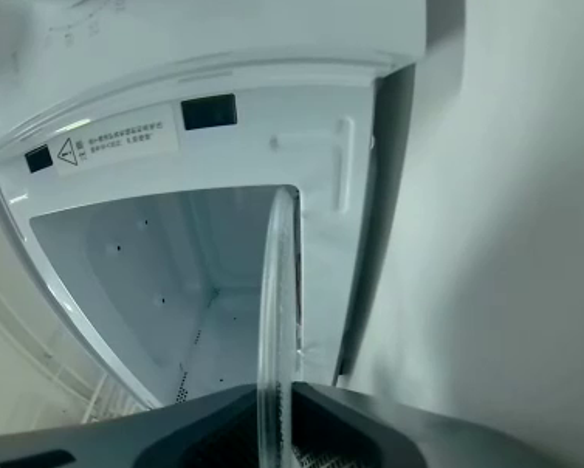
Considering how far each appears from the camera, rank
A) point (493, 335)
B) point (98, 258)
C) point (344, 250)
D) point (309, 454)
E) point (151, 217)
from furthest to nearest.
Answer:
point (151, 217) > point (98, 258) > point (344, 250) > point (309, 454) > point (493, 335)

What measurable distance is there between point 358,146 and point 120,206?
253mm

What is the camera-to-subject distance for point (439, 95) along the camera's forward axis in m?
0.075

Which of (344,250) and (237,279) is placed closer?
(344,250)

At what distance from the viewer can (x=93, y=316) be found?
15.1 cm

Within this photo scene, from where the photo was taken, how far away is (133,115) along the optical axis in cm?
8.5

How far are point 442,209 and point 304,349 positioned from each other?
0.428ft

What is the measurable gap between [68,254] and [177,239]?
0.711 feet

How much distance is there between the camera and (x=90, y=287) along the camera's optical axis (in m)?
0.155

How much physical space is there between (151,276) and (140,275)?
26 millimetres

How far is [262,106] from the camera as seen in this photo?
8.7 centimetres

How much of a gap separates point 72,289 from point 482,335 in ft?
0.794

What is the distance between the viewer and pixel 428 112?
8.4 cm

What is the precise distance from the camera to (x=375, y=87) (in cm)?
8.5

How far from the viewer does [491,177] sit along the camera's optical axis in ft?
0.187

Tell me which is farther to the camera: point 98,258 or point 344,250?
point 98,258

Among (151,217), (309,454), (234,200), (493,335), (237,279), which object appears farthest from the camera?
(237,279)

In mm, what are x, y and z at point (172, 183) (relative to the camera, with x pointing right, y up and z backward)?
(-53, 24, -99)

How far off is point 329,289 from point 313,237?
35 millimetres

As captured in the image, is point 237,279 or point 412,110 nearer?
point 412,110

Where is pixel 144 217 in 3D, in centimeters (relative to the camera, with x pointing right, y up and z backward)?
(-19.1, 2.7, -27.7)

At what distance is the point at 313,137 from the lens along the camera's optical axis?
9.3 centimetres

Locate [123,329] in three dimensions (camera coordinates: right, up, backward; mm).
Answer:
(-168, -88, -186)
